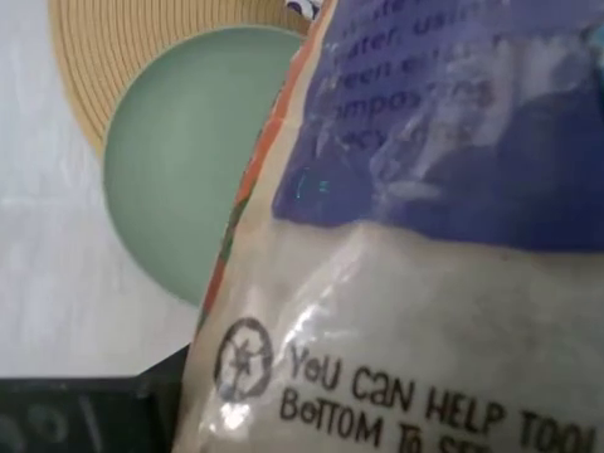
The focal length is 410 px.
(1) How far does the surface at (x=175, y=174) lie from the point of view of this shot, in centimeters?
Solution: 28.4 centimeters
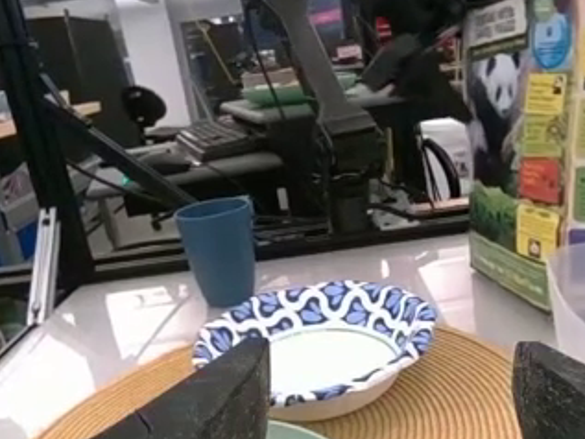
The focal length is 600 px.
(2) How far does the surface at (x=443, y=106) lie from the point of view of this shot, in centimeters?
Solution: 57.0 centimeters
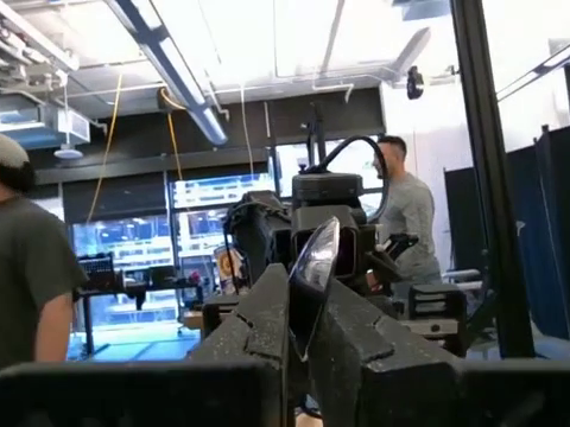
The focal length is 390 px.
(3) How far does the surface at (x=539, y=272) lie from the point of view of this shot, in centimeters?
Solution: 296.5 centimeters
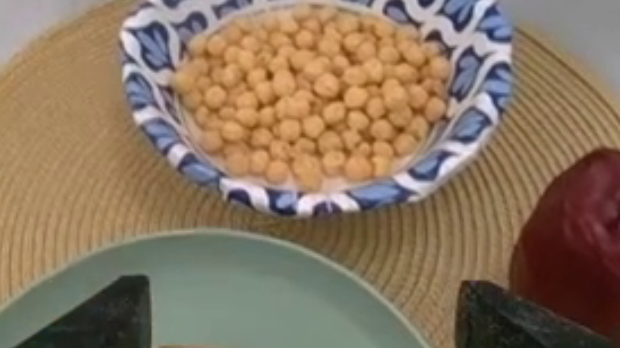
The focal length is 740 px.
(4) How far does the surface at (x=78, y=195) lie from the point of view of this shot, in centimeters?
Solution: 33.9 centimeters
